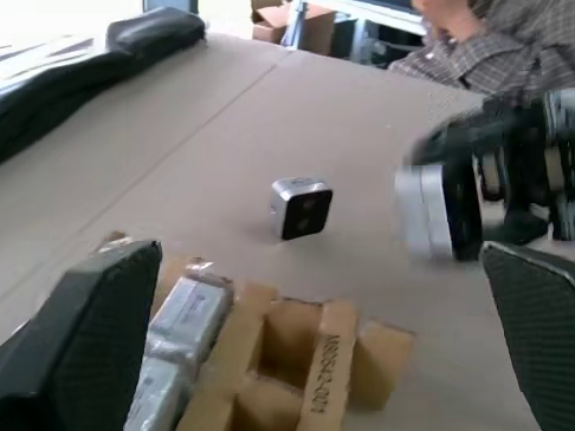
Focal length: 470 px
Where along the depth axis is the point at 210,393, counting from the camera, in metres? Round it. 0.18 metres
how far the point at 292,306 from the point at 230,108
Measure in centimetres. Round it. 32 centimetres
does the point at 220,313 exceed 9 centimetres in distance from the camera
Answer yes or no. yes
